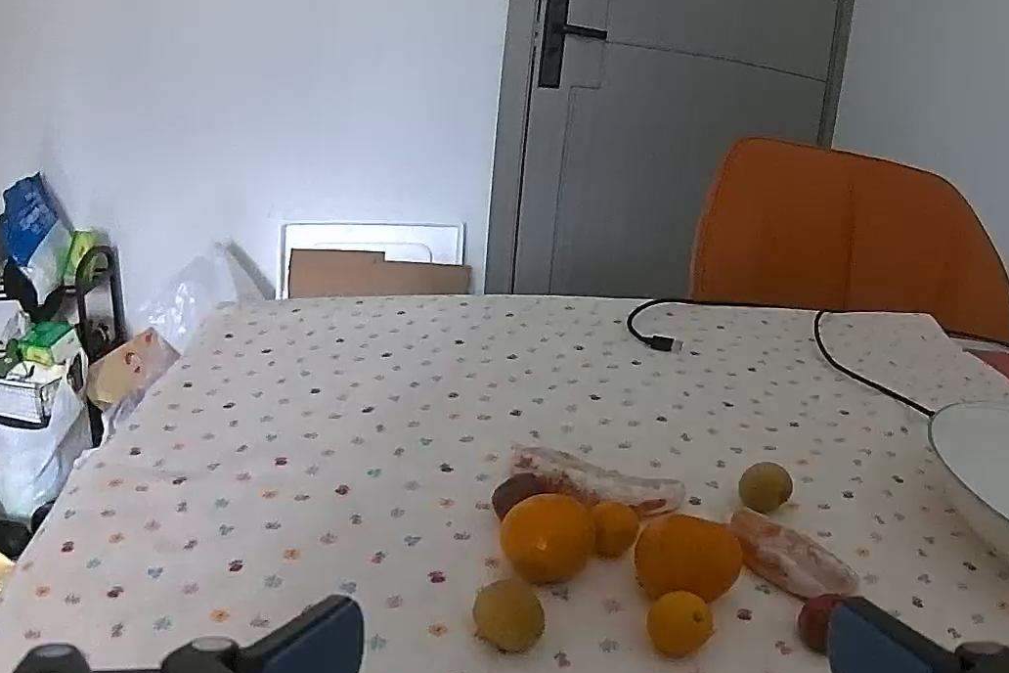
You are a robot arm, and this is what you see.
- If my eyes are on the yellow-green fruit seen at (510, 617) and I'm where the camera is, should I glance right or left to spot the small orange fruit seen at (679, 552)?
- Right
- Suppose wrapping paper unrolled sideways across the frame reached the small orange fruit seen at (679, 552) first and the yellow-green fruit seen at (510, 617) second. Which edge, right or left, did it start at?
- Right
